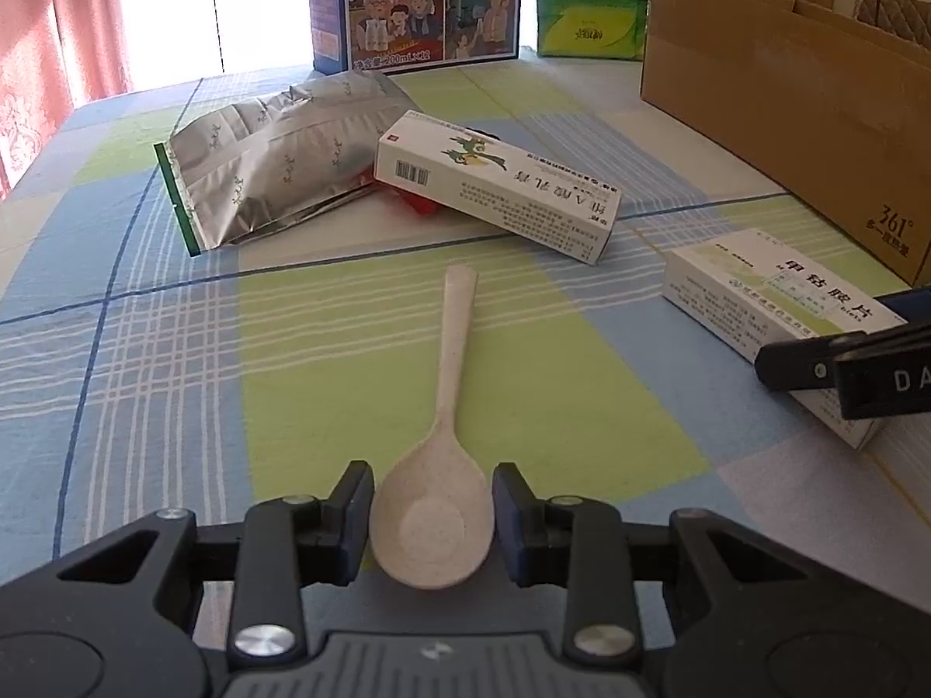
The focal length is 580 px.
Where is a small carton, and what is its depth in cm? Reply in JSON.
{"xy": [467, 170], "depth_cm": 27.8}
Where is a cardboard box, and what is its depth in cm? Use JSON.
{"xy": [906, 149], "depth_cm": 24.6}
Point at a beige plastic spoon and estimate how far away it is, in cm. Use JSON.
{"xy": [432, 513], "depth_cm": 15.0}
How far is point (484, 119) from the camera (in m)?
0.450
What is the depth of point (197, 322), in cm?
24.7
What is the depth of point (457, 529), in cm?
14.7
